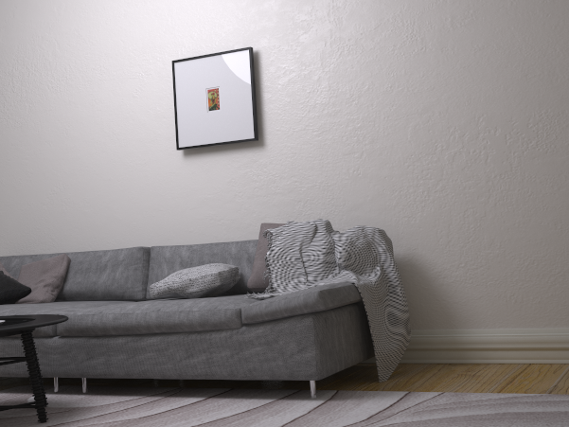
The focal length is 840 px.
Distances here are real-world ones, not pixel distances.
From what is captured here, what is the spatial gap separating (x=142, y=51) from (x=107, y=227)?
47.1 inches

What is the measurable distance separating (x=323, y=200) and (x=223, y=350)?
1.36m

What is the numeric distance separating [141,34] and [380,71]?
171cm

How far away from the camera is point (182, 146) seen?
5.30 m

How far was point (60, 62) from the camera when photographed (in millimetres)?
5836

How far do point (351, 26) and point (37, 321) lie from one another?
2.44 meters

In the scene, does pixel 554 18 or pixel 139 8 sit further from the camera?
pixel 139 8

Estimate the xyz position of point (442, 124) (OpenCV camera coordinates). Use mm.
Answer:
(876, -494, 4622)

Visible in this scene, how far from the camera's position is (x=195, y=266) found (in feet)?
16.1

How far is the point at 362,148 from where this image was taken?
4.83 meters

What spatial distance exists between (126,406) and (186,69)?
89.5 inches

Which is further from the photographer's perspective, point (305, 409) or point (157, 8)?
point (157, 8)

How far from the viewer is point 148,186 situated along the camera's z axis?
5499 millimetres

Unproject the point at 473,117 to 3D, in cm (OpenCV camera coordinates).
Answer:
(103, -52, 454)

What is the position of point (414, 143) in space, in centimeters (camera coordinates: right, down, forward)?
(73, -39, 469)

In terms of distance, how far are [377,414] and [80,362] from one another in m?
1.67

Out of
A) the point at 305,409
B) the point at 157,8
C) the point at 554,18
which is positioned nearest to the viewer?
the point at 305,409

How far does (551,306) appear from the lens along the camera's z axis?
436cm

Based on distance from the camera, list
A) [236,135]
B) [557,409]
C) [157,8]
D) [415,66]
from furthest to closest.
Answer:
[157,8]
[236,135]
[415,66]
[557,409]

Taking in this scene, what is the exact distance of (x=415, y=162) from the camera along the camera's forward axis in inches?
185

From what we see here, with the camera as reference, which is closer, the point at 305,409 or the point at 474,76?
the point at 305,409

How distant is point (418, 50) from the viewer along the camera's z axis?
4.68 metres

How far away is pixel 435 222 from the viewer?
4.64 m
